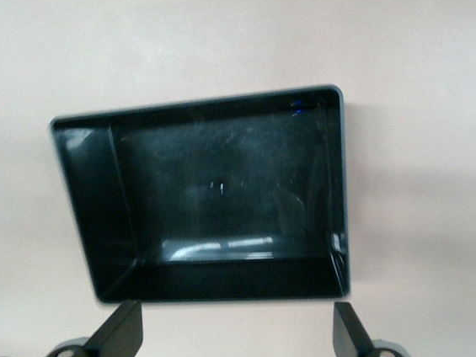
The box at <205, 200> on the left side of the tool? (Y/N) Y
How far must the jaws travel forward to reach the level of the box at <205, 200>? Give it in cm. 29.7
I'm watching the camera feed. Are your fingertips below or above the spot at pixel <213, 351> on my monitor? above
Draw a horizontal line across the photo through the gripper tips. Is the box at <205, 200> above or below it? above
